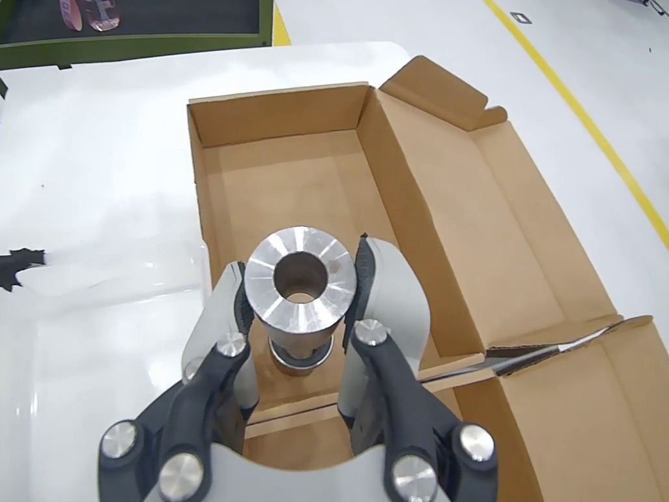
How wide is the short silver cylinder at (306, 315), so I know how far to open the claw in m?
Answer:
0.039 m
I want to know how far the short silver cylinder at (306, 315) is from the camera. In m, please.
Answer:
0.106 m
